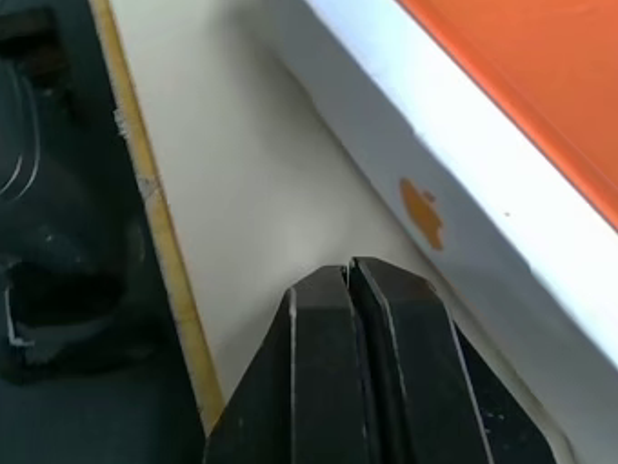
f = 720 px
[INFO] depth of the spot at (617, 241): 3 inches.
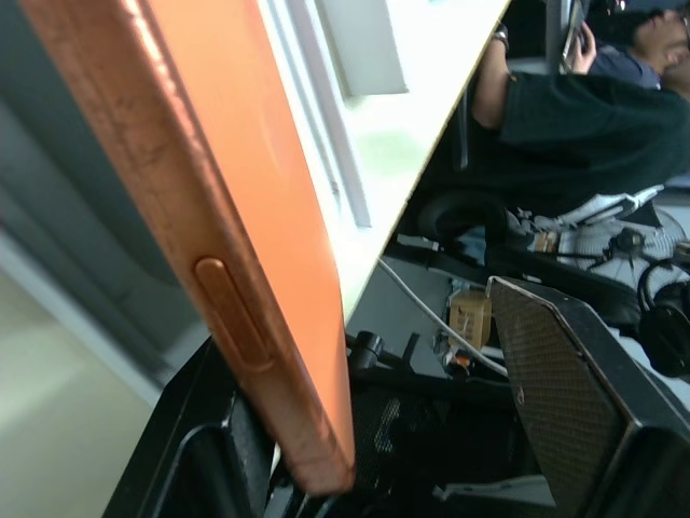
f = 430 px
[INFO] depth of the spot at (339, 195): 7 inches.
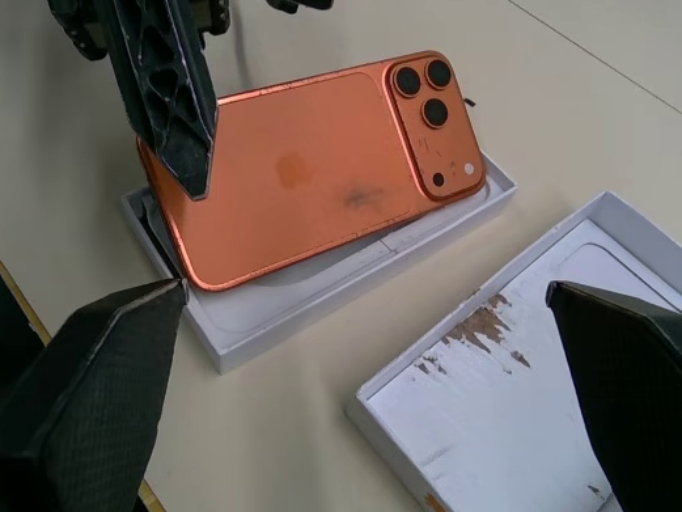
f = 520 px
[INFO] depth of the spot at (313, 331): 10 inches.
